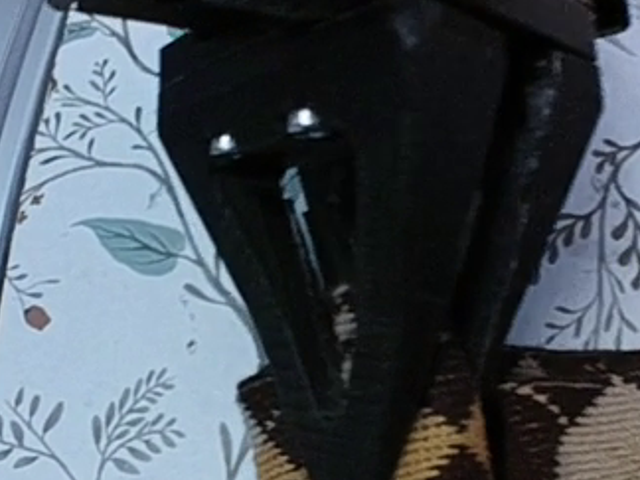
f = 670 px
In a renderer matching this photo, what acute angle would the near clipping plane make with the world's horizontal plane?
32°.
